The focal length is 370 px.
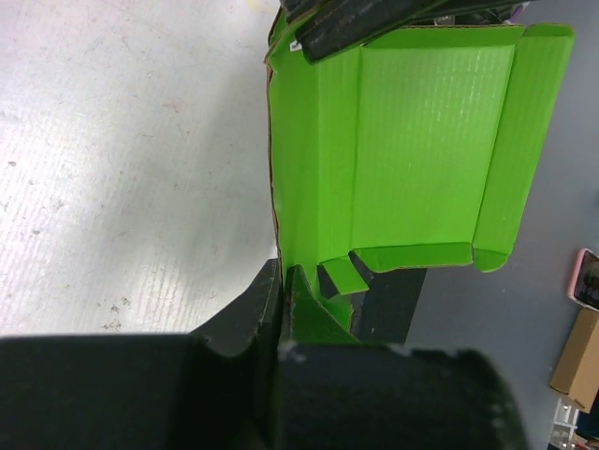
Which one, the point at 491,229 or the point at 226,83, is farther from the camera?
the point at 226,83

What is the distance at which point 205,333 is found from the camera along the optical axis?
0.08 m

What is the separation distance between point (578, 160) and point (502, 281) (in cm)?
23.0

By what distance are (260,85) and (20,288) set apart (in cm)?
20.1

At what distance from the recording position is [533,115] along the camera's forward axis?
188 millimetres

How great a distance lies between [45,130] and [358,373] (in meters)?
0.24

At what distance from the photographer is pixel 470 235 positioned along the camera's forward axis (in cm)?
22.5

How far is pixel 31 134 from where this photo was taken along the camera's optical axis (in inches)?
8.07

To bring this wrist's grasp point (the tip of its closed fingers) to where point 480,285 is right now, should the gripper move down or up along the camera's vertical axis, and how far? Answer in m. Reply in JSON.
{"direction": "down", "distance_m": 0.049}

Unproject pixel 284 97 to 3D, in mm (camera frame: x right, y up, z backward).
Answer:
(-5, 45, -126)

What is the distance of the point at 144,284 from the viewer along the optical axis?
0.796 feet

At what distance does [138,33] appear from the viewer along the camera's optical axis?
0.744ft

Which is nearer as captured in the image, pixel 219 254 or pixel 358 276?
pixel 358 276

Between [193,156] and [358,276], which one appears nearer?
[358,276]

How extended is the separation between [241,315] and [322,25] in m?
0.08

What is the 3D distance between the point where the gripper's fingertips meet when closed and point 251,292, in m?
0.04

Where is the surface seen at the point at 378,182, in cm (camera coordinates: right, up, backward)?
(4.5, 2.6, -20.4)

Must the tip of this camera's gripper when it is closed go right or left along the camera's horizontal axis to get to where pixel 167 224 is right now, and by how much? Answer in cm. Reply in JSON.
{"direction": "left", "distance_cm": 8.2}

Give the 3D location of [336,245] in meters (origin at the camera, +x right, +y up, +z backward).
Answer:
(0.023, -0.009, -0.214)

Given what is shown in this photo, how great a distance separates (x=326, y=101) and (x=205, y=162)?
0.11 meters

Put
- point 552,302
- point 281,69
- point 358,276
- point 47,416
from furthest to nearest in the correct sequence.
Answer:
point 552,302
point 358,276
point 281,69
point 47,416

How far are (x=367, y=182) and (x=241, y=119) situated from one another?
113 mm

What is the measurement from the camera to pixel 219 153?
0.26 meters

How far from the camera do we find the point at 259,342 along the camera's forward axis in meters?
0.07

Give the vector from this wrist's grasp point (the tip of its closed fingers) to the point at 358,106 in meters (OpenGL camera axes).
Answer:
(0.036, 0.078, -0.034)

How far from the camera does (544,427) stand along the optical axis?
546 millimetres

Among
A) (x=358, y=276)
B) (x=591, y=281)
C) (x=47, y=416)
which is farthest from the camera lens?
(x=591, y=281)
